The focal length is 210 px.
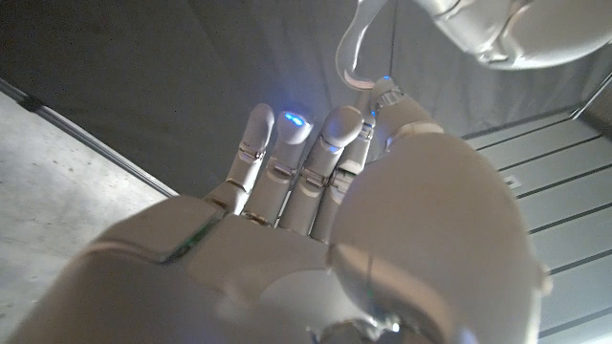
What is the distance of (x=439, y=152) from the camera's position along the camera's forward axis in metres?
0.063

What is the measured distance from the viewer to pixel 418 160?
0.063 meters

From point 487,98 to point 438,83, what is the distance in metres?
0.230

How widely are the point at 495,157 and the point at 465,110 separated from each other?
1.194 meters

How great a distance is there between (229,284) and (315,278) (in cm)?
2.3

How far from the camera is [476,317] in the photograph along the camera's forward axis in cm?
4.7

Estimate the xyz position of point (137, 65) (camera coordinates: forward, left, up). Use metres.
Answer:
(0.421, 0.342, 0.209)

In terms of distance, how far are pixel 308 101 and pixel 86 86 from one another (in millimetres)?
469

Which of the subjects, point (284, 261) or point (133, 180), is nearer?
point (284, 261)

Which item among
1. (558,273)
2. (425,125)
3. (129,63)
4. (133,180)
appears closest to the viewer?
(425,125)

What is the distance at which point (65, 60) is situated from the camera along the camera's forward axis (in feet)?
1.283

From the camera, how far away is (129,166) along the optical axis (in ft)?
2.025

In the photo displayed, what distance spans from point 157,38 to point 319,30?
0.309m

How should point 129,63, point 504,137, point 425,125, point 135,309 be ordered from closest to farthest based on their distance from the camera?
1. point 135,309
2. point 425,125
3. point 129,63
4. point 504,137

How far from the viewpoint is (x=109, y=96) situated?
0.458 metres

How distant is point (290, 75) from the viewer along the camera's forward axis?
1.626 feet

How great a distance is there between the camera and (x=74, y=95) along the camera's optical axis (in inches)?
17.33

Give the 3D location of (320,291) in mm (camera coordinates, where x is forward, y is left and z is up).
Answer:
(61, -3, -30)

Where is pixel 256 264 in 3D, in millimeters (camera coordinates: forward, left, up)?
(62, 15, -23)

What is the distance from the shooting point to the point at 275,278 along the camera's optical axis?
6.0 cm

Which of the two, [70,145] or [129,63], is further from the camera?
[70,145]

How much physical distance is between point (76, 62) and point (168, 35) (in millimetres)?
180

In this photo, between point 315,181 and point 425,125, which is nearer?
point 425,125
